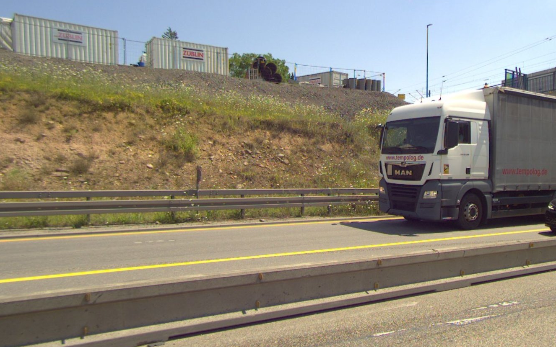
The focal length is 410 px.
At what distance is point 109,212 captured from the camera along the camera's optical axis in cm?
1146

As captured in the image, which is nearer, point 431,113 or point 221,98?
point 431,113

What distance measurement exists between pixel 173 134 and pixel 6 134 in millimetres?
5536

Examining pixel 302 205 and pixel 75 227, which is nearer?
pixel 75 227

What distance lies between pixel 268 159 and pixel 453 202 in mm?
9290

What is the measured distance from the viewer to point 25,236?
9.06 m

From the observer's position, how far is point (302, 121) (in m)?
20.8

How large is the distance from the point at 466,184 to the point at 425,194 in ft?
3.64

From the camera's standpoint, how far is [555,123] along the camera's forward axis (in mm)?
12533

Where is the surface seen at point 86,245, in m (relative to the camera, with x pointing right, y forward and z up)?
(-3.53, 8.03, -1.30)

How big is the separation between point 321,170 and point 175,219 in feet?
26.8

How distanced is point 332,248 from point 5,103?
1443cm

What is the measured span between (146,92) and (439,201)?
1479 cm

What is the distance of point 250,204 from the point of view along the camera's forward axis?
39.7 ft

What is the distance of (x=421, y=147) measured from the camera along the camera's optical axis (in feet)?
36.5

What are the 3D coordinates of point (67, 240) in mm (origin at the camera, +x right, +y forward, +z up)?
(-4138, 8622, -1271)

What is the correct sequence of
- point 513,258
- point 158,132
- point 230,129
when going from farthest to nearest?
point 230,129 → point 158,132 → point 513,258

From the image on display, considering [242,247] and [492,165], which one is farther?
[492,165]

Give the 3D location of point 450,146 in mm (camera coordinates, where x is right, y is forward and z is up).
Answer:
(4555, 10541, 679)

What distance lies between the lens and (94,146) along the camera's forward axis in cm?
1602

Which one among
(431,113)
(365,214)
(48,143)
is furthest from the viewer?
(48,143)

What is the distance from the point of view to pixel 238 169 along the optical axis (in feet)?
55.9

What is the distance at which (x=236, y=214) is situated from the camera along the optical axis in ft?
40.4
